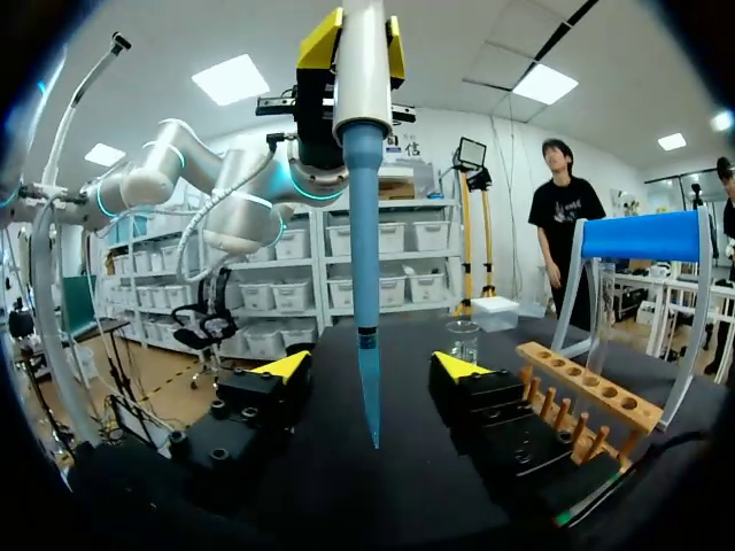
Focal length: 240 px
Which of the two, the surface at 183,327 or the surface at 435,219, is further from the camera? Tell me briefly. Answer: The surface at 435,219, by depth.
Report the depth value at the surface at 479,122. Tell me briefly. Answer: Roughly 2.3 m from the viewpoint.
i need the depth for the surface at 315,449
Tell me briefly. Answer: Close to 0.2 m.
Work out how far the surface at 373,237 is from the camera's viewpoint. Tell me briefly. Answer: Roughly 0.1 m.
